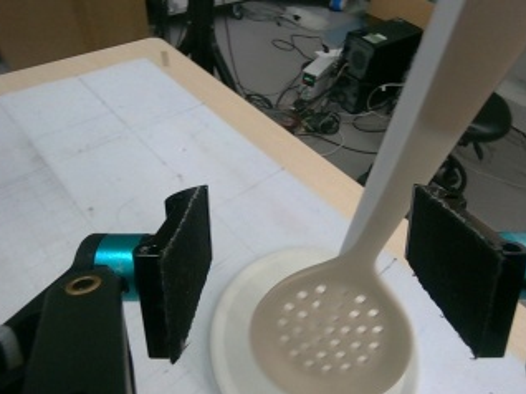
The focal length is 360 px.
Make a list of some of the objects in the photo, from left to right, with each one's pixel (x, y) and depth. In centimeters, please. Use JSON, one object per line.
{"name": "white power adapter", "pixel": [316, 76], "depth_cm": 169.7}
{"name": "black computer tower", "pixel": [354, 95], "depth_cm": 170.1}
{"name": "black computer tower", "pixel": [384, 52], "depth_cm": 153.8}
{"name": "black stool", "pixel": [492, 121], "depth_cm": 105.6}

